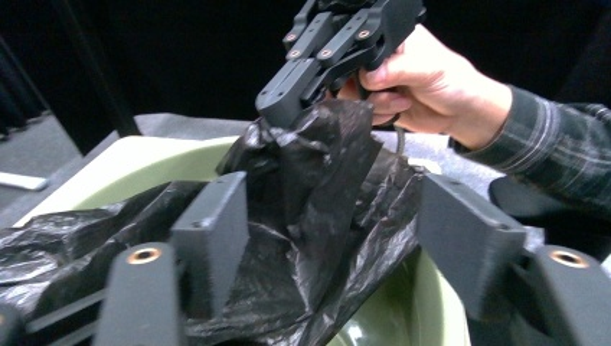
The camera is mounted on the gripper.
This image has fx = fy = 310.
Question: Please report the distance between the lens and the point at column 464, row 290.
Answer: ~79 millimeters.

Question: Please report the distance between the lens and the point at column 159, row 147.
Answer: ~584 millimeters.

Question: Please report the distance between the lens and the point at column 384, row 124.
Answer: ~256 millimeters.

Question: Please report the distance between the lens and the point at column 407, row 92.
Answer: ~235 millimeters.

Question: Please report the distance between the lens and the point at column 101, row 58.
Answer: ~1361 millimeters.

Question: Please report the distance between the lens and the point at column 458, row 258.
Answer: ~82 millimeters.

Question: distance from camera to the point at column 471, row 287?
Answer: ~76 millimeters.

